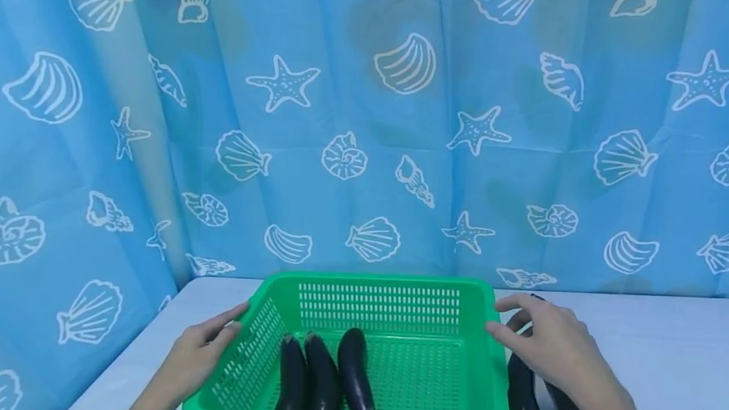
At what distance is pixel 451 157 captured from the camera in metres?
0.65

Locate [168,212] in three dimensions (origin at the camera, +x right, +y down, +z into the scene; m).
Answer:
(-0.348, 0.011, 0.825)

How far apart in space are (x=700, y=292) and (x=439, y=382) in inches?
20.00

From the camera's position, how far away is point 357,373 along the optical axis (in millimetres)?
605

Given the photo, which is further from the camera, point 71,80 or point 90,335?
point 90,335

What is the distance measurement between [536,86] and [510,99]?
0.137 feet

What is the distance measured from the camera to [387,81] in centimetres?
61.7

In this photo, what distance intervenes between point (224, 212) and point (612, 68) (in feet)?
2.22

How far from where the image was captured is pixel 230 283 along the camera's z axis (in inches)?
33.74

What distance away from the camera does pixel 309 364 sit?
24.89 inches

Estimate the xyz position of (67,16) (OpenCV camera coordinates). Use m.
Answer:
(-0.386, -0.275, 0.590)

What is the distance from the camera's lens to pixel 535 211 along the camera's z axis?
677 mm

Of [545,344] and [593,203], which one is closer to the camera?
[545,344]

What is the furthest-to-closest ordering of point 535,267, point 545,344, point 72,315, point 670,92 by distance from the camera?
point 535,267 > point 72,315 > point 670,92 > point 545,344

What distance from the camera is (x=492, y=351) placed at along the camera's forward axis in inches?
20.60

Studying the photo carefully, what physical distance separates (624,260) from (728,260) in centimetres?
17.4

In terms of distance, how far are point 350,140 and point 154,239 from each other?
0.39 meters

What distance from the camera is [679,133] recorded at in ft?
1.92

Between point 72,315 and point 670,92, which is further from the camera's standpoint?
point 72,315

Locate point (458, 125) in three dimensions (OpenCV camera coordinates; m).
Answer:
(0.141, -0.132, 0.626)

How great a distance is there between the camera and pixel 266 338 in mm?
655

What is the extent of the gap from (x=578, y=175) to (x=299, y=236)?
48.4cm

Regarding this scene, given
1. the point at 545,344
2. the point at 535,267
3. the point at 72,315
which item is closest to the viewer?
the point at 545,344
